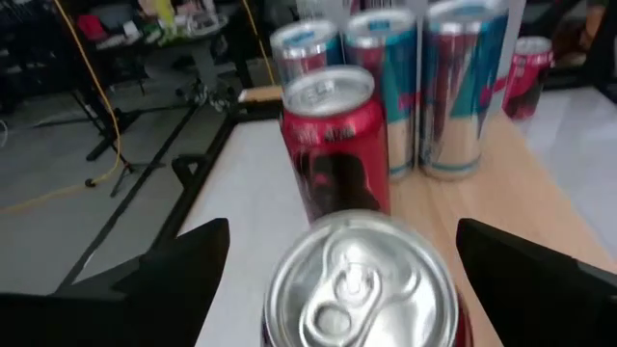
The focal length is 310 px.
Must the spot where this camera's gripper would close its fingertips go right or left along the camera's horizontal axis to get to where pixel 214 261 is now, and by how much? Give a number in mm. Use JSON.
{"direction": "left", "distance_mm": 40}

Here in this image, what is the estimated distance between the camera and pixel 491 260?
0.088m

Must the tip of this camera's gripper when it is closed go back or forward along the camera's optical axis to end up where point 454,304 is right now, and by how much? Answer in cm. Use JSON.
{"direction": "back", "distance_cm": 2.5}

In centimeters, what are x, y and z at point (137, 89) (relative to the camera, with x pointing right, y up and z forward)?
(-195.8, 98.3, 348.5)

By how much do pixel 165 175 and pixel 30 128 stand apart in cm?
231.4

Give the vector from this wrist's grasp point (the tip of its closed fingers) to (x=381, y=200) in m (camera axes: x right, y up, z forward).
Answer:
(0.037, 0.003, 0.100)

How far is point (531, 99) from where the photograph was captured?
51.3cm

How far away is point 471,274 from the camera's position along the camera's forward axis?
9.7 centimetres

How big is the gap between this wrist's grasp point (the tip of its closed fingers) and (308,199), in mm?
100

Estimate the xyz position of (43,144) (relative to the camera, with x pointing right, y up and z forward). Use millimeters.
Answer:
(-2514, 305, 2900)

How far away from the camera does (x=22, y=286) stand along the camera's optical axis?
5.312ft

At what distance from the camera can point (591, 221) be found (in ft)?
1.234

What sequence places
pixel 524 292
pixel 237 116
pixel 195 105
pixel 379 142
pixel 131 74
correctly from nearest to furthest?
pixel 524 292
pixel 379 142
pixel 237 116
pixel 195 105
pixel 131 74

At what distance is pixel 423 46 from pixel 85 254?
2.063m

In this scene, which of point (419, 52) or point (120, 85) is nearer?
point (419, 52)

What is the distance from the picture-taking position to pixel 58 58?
2.191 metres

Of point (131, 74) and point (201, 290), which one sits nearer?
point (201, 290)

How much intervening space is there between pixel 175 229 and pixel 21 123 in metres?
4.119

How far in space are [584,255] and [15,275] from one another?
2.387m

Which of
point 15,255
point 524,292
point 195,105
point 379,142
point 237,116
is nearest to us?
point 524,292

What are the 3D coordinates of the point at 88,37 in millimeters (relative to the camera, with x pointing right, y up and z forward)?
(-1546, 966, 2137)

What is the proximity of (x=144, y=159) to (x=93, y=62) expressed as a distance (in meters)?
0.722

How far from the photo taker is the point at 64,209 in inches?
81.35

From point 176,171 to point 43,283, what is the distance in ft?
5.273

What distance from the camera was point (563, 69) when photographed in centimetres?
59.8

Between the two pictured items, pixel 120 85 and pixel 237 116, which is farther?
pixel 120 85

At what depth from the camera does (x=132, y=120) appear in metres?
2.930
